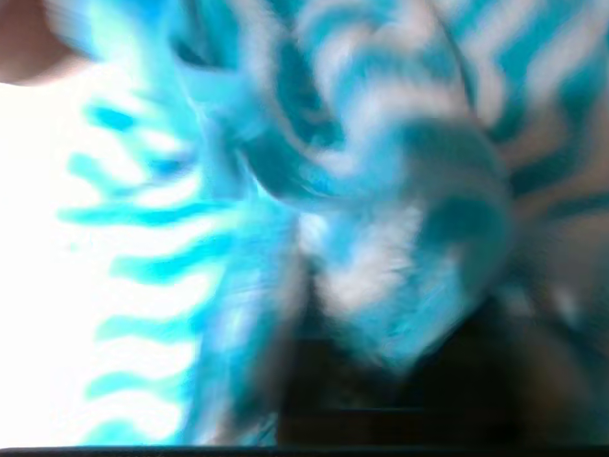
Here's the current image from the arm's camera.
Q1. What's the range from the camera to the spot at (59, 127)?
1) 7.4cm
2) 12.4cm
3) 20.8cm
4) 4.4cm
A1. 3

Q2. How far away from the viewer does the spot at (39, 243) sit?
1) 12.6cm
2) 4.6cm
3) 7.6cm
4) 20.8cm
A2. 4

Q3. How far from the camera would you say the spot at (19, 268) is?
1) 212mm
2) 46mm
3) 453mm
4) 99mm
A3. 1

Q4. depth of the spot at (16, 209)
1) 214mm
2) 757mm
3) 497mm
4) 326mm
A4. 1

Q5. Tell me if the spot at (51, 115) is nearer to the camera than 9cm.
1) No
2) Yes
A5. 1

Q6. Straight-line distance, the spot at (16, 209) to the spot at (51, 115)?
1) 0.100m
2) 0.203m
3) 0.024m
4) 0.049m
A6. 4

